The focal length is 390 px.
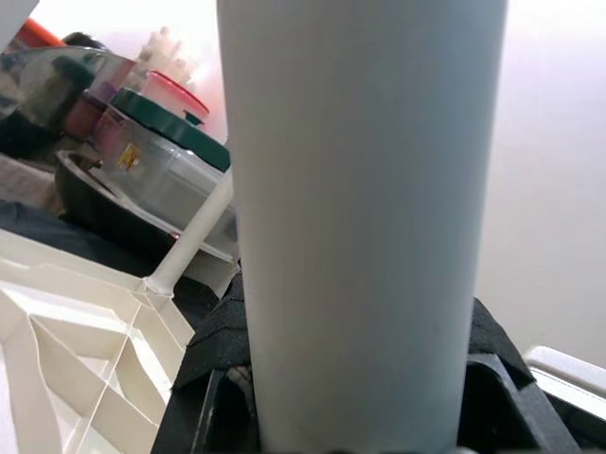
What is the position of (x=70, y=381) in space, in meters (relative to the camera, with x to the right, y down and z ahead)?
(-0.204, 0.136, 0.330)

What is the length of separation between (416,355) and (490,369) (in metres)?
0.020

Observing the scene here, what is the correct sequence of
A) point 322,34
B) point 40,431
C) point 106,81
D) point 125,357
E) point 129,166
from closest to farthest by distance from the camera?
1. point 322,34
2. point 40,431
3. point 125,357
4. point 129,166
5. point 106,81

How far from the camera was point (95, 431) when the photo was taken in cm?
30.7

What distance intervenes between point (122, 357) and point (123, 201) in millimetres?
387

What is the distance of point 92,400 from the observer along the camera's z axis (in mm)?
324

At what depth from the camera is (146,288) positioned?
0.579 metres

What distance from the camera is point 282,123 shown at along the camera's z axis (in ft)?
0.144

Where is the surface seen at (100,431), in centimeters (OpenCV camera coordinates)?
(-16.8, 17.0, 31.1)

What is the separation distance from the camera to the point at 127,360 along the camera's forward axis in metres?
0.400

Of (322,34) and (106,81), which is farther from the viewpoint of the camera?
(106,81)

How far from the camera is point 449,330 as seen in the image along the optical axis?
5.3 cm

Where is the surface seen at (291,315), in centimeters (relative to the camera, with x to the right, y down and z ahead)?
(-0.2, 1.2, 5.1)

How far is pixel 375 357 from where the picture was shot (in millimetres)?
51

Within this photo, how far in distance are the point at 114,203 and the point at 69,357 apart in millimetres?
420

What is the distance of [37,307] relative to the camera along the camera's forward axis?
0.391 m

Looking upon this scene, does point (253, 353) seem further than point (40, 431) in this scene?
No

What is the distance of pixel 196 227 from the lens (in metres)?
0.606

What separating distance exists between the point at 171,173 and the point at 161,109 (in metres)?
0.152

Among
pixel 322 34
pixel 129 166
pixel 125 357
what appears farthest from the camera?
pixel 129 166

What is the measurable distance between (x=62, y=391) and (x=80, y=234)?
1.354 feet

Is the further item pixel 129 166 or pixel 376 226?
pixel 129 166

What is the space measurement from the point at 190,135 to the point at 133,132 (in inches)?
5.34
